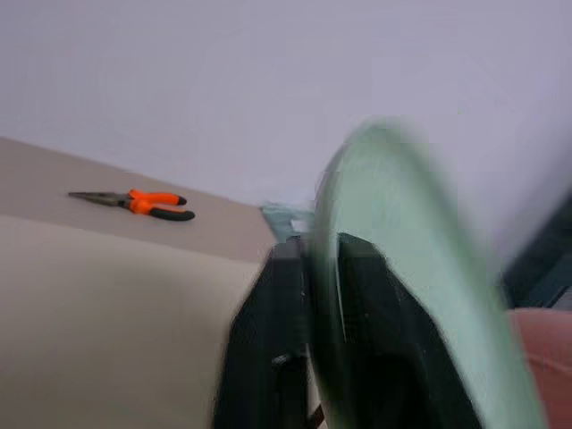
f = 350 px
between the spot at pixel (291,229) and the spot at pixel (504,399) which is further from camera
Reply in plain English.
Of the spot at pixel (291,229) and the spot at pixel (504,399), the more remote from the camera is the spot at pixel (291,229).
Which is nearer to the camera, would you say: the spot at pixel (425,328) or the spot at pixel (468,280)? Reply in plain English.
Of the spot at pixel (425,328) and the spot at pixel (468,280), the lower depth value goes to the spot at pixel (425,328).
Estimate the camera's range to the spot at pixel (470,282). Reply in plain English.
The spot at pixel (470,282) sits 0.212m from the camera.
Length of the straight line joining the spot at pixel (504,399) and the spot at pixel (373,285)? Reply in plain English.
Straight-line distance, the spot at pixel (504,399) to the spot at pixel (373,285): 0.185m.
From where this photo was taken, how far away is the spot at pixel (373,285)? Reply in plain English.
The spot at pixel (373,285) appears at a camera distance of 0.069m.
How far is the spot at pixel (430,204) from me, looking through this camera? Reply in plain English.
From the viewpoint of this photo, the spot at pixel (430,204) is 0.200m away.
